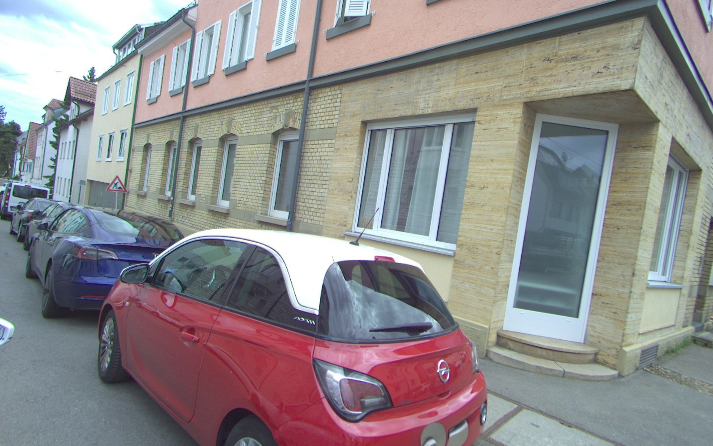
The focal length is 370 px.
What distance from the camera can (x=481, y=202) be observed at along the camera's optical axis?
4950 mm

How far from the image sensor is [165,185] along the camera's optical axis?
1412 centimetres

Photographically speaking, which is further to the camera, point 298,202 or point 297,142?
point 297,142

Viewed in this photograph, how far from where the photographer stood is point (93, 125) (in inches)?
955

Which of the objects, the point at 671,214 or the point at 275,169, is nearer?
the point at 671,214

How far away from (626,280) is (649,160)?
1.47 meters

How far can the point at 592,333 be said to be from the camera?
4.91m

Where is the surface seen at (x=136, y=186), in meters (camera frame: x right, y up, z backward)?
(-9.74, 1.99, -16.14)

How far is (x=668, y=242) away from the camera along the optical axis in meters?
6.51

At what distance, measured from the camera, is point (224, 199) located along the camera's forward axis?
435 inches

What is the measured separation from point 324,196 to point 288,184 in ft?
5.88

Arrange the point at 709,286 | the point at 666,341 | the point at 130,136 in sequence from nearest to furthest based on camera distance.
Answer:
the point at 666,341 → the point at 709,286 → the point at 130,136

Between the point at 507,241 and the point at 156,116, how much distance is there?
15049 millimetres

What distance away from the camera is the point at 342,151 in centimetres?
695

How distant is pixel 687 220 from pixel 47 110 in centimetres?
6058

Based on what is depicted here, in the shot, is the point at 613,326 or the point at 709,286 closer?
the point at 613,326

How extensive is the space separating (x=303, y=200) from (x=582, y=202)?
5005mm

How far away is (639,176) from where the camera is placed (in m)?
4.66

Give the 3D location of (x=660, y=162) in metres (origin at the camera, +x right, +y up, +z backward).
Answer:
(3.86, 0.86, -4.67)

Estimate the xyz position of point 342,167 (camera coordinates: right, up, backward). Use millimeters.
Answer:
(-295, 1195, -6928)

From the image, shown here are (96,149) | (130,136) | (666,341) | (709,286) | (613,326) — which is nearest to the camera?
(613,326)

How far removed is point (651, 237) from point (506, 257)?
1.94 m

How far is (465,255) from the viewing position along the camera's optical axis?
5043mm
